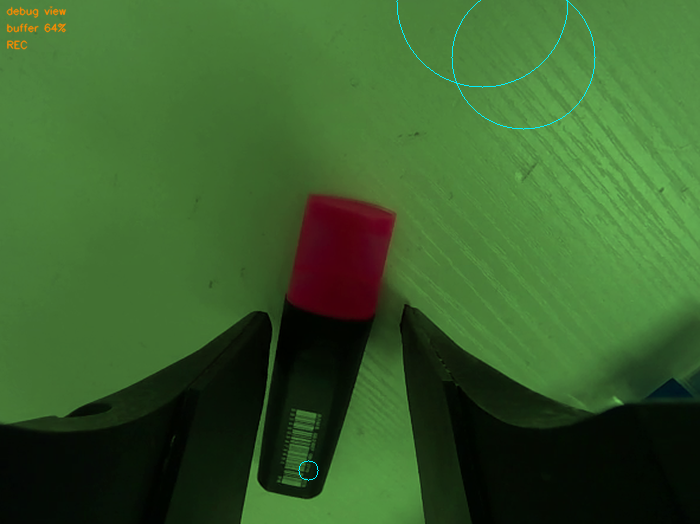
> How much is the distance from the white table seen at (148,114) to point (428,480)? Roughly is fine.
I get 13 centimetres.
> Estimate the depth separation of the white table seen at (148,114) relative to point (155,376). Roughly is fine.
My estimate is 5 centimetres.
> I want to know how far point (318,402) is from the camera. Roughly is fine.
About 15 centimetres.
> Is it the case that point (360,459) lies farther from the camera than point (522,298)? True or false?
True
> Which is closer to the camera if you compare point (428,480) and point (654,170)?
The nearer one is point (428,480).
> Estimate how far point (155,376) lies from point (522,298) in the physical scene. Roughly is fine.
11 centimetres
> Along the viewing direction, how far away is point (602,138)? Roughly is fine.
Approximately 13 centimetres.
